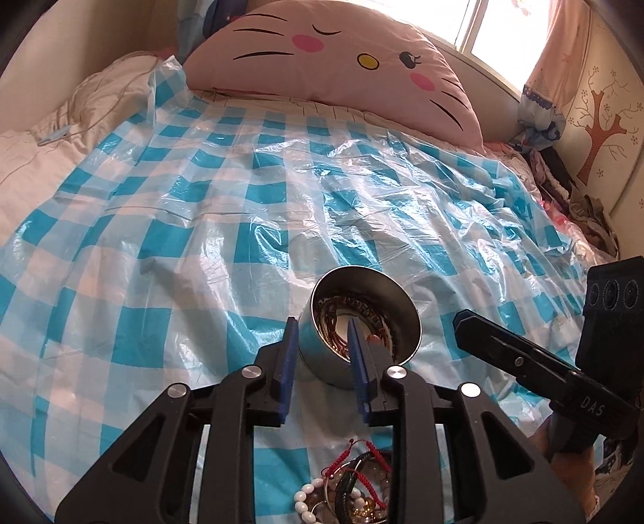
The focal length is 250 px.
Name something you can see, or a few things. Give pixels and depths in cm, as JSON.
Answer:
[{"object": "steel bowl", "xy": [363, 290], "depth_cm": 23.6}, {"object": "pink cat-face pillow", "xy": [342, 59], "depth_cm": 57.4}, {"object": "blue-and-white checked plastic sheet", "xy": [201, 201], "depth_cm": 28.8}]

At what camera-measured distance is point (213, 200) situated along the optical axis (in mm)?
288

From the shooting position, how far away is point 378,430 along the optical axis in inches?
6.46

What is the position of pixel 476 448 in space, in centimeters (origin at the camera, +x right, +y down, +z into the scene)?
(3.9, 4.6, 3.9)

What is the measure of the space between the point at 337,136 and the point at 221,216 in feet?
1.388

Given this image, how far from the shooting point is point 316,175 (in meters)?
0.409

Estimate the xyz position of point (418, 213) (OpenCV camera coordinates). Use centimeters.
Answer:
(15.8, -7.7, 36.9)

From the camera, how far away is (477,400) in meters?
0.054

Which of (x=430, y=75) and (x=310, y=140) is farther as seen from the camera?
(x=430, y=75)

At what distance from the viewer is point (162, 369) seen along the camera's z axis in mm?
151

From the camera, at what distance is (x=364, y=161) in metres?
0.485

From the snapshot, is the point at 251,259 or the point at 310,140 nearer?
the point at 251,259

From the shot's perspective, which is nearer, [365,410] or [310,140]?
[365,410]

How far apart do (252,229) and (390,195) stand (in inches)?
9.95

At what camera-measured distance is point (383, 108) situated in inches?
26.63

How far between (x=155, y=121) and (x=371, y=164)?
464 mm

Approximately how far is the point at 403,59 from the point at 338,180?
24.20 inches

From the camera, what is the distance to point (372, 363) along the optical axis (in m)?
0.083
